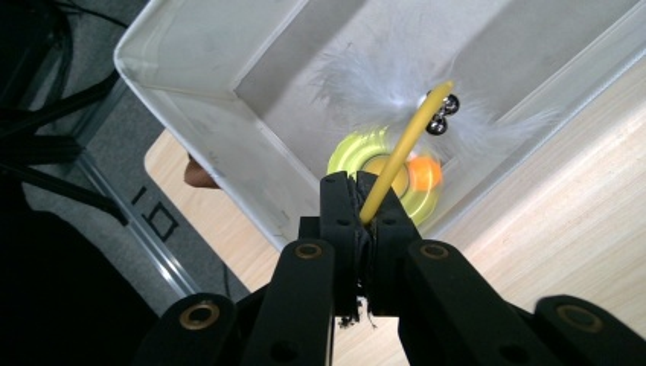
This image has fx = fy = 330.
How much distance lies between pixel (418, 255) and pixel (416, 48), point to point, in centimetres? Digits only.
36.7

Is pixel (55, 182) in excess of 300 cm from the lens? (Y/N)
N

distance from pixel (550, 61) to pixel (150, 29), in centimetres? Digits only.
39.5

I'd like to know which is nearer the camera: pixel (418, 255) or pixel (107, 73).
pixel (418, 255)

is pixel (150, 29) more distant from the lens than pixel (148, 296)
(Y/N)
N

